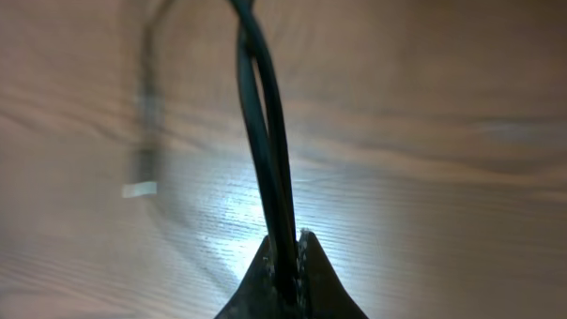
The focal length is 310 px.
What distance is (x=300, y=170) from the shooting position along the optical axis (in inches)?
9.56

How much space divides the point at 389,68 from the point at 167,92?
171mm

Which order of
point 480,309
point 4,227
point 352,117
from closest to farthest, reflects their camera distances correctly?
point 352,117 → point 480,309 → point 4,227

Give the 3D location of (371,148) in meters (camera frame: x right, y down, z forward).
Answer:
(0.066, -0.008, 0.228)

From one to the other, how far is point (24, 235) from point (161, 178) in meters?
0.181

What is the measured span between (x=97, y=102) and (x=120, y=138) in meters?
0.036

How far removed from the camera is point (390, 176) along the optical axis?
0.231 metres

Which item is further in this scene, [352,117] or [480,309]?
[480,309]

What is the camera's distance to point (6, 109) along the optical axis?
0.278 metres

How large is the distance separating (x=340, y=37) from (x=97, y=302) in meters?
0.352

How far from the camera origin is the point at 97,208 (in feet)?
0.947

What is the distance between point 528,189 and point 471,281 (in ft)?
0.274

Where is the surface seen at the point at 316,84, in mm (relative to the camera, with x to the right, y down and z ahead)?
(25, -55, 223)

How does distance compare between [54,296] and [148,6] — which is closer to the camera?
[148,6]

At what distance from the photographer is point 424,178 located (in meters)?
0.227

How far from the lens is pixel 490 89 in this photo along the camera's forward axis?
0.669ft

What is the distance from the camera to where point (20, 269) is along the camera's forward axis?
12.98 inches

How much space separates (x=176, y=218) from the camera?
0.902 ft

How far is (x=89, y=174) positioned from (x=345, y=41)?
0.253 m

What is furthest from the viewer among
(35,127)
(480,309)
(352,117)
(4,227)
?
(4,227)

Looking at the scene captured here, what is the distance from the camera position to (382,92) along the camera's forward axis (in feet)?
0.711

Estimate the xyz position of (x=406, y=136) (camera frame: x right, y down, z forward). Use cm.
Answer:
(9.0, -1.7, 22.1)

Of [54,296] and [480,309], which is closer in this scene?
[480,309]
